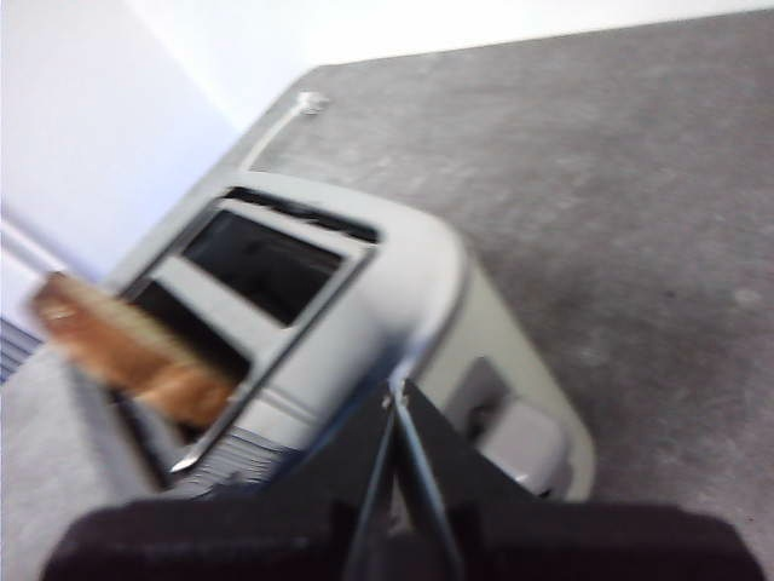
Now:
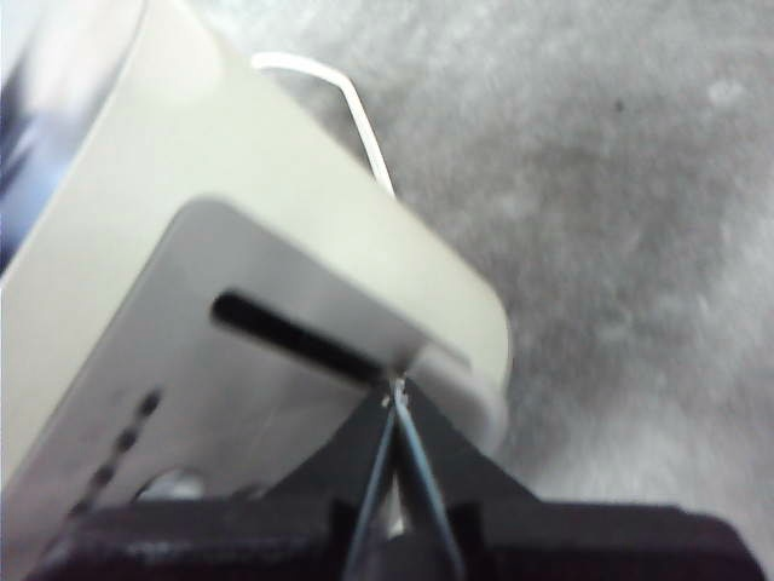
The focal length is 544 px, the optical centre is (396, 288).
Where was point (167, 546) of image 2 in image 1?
on the gripper
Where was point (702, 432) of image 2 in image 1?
hidden
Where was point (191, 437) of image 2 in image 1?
hidden
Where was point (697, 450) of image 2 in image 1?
hidden
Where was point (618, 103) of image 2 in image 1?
[670, 291]
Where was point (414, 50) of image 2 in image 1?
[508, 225]
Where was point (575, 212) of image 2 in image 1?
[638, 366]
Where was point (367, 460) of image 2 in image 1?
on the gripper
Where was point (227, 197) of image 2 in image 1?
[488, 353]
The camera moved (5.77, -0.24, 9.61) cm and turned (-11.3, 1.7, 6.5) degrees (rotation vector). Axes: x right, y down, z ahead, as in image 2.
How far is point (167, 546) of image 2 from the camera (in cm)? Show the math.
Match in image 1: it moves with the camera, so can't triangulate
Depth by eye ≈ 5.3 cm
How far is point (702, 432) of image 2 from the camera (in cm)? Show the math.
Match in image 1: hidden, so can't triangulate
Depth by eye ≈ 17.3 cm
